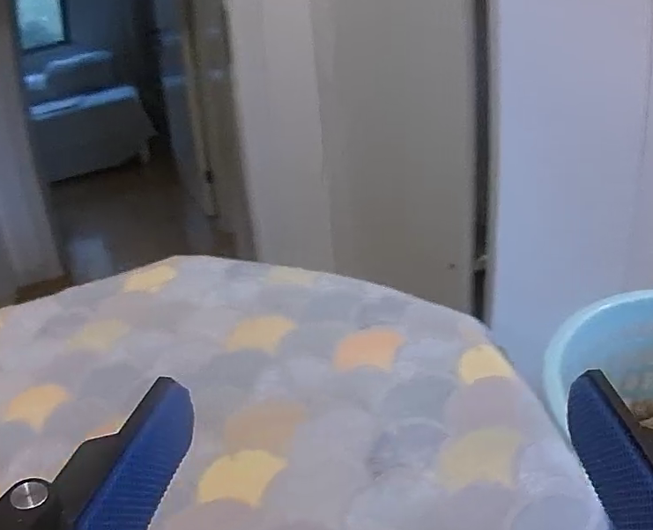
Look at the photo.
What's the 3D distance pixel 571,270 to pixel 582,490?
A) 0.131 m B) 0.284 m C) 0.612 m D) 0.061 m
C) 0.612 m
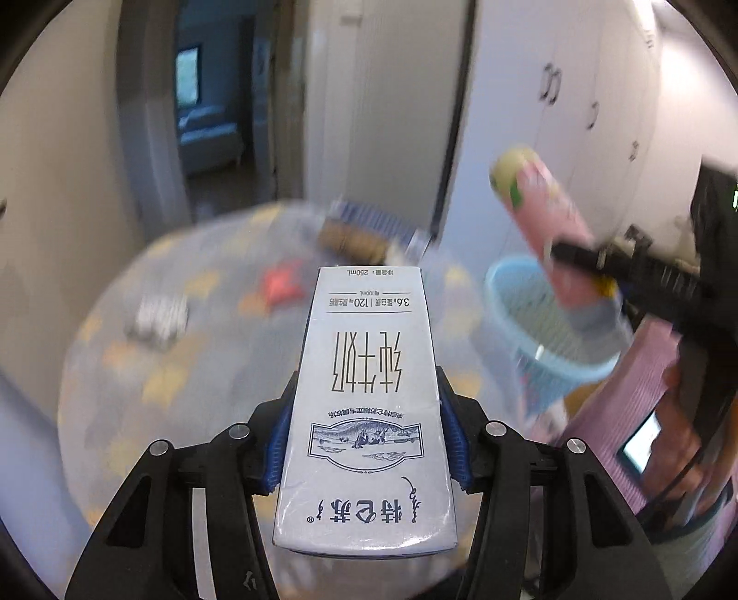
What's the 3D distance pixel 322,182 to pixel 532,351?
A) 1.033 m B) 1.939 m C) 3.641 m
A) 1.033 m
